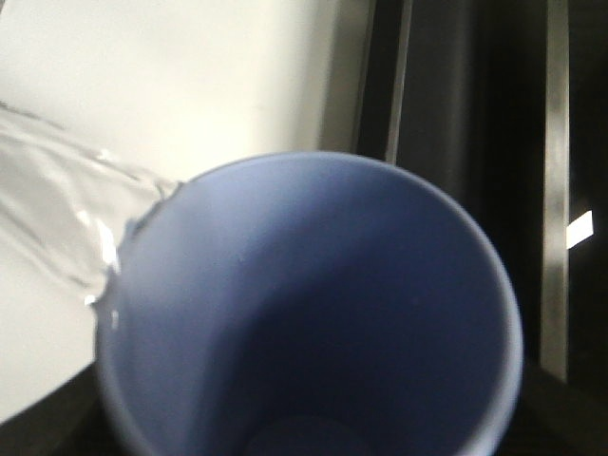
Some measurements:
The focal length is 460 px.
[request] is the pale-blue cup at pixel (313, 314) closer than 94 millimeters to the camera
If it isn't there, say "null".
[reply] No
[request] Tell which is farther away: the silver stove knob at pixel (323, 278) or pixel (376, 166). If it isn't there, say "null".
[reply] null
